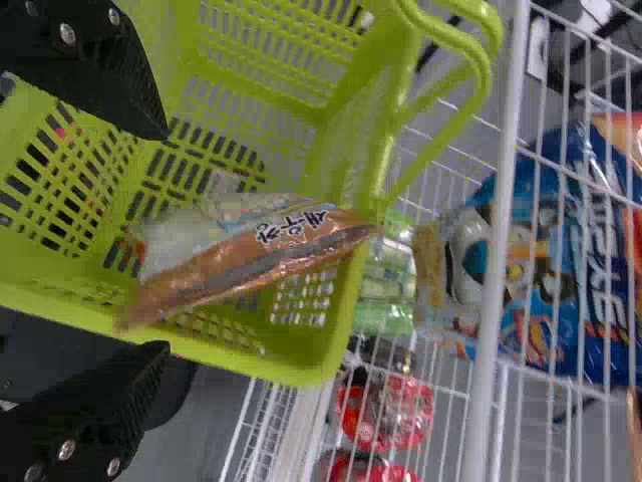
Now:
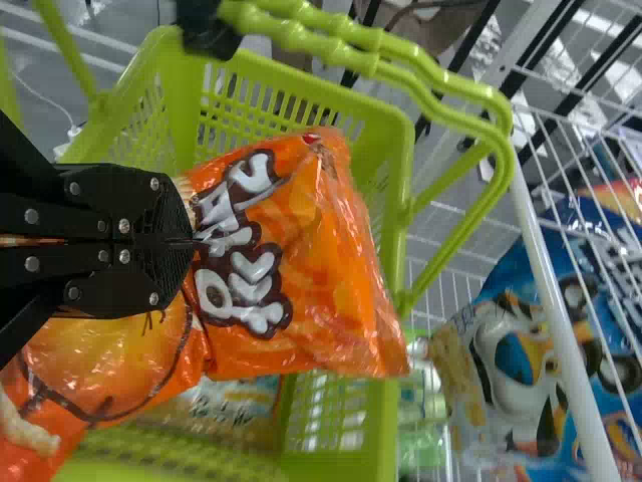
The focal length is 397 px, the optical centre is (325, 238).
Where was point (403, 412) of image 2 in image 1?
[383, 287]
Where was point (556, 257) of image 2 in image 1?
[543, 176]
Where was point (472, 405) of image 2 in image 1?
[435, 293]
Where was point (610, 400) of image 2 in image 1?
[541, 306]
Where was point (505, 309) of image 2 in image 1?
[482, 218]
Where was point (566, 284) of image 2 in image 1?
[543, 205]
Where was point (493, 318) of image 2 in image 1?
[471, 224]
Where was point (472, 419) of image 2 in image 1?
[432, 303]
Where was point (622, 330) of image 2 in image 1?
[572, 253]
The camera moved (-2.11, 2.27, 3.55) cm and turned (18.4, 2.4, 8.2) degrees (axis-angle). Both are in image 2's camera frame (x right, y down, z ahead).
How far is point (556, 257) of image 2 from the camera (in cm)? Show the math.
Match in image 1: (543, 176)
Lens distortion: small
Without the rotation = (543, 176) rotated by (-18.4, -2.4, -8.2) degrees = (518, 276)
Disparity in x = 518 − 556 = -38 px
Pixels from centre = 518 − 325 = 193 px
Depth = (focal length × move right − pixels from centre × move ahead) / disparity = (397 × (-2.11) − 193 × 3.55) / (-38) = (-837.67 − 685.15) / (-38) = -1522.82 / (-38) = 40.1 cm
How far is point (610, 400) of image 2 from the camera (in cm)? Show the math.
Match in image 1: (541, 306)
Lens distortion: small
Without the rotation = (541, 306) rotated by (-18.4, -2.4, -8.2) degrees = (558, 411)
Disparity in x = 558 − 610 = -52 px
Pixels from centre = 558 − 325 = 233 px
Depth = (focal length × move right − pixels from centre × move ahead) / disparity = (397 × (-2.11) − 233 × 3.55) / (-52) = (-837.67 − 827.15) / (-52) = -1664.82 / (-52) = 32.0 cm
